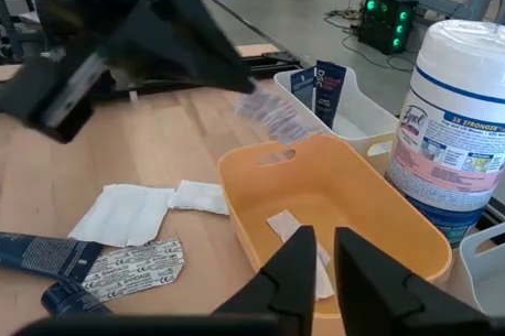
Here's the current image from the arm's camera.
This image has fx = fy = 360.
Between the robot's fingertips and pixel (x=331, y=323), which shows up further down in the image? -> pixel (x=331, y=323)
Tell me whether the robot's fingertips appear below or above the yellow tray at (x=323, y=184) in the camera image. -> below
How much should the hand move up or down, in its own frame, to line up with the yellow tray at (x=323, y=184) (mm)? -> down: 95
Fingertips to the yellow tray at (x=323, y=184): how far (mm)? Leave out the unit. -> 310
